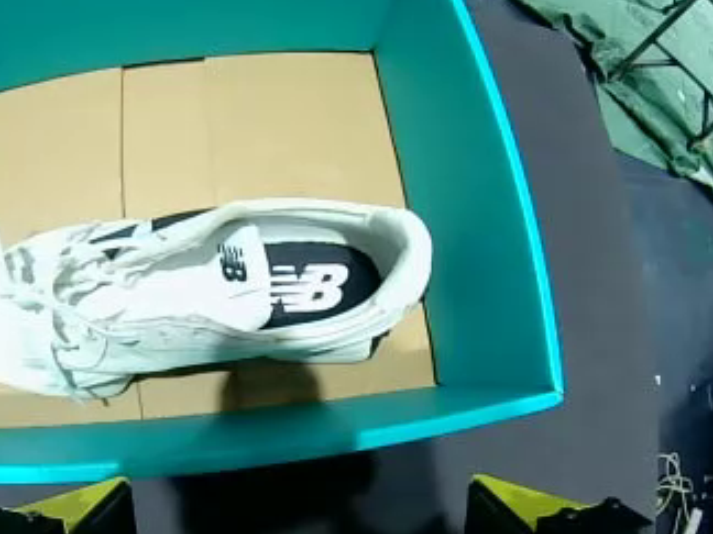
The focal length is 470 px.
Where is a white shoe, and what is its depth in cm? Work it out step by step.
Position in the image: (183, 299)
Endpoints: (187, 215), (197, 366)
Span in pixels = √((197 − 187)² + (366 − 215)²) = 151 px
Real span ≈ 7.5 cm
Depth = focal length × real span / span in pixels = 470 × 7.5 / 151 = 23.3 cm
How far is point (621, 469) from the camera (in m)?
0.364
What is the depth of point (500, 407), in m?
0.194
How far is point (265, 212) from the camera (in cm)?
23.0
